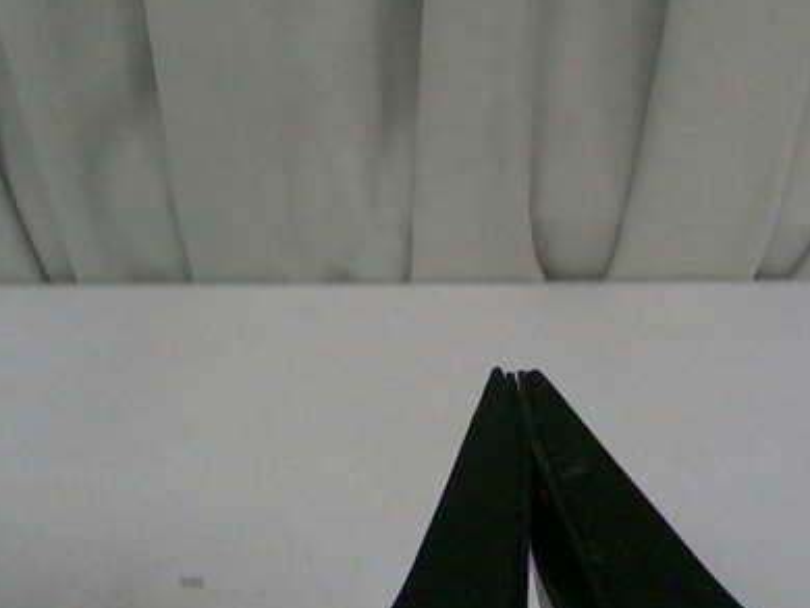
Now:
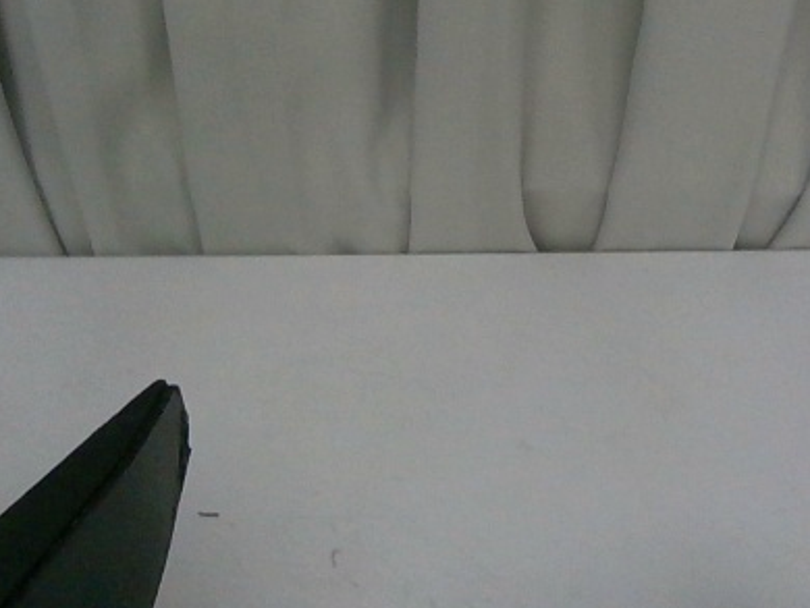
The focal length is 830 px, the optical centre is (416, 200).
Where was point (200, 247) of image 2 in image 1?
[189, 275]
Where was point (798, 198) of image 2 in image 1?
out of view
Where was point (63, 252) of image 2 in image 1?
[44, 279]
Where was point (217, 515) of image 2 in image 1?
[201, 582]
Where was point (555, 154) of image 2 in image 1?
[567, 180]
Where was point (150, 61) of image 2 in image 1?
[134, 80]
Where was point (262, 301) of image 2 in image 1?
[254, 335]
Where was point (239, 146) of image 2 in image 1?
[230, 170]
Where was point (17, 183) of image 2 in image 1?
out of view
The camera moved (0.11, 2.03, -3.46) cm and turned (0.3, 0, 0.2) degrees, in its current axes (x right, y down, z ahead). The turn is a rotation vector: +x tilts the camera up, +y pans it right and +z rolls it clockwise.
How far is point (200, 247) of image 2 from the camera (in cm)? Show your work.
Same point in image 1: (189, 275)
Lens distortion: small
With the camera's turn undone = (189, 275) rotated by (-0.3, 0, -0.2) degrees = (189, 280)
Disparity in y = 280 - 247 = 33 px
Pixels from centre = 280 - 200 = 80 px
Depth = (focal length × move down - pixels from centre × move ahead) / disparity = (830 × 2.03 - 80 × (-3.46)) / 33 = (1684.9 - (-276.8)) / 33 = 1961.7 / 33 = 59.4 cm
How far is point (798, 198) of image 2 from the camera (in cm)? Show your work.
Same point in image 1: out of view, so can't triangulate
Depth by eye ≈ 57.2 cm
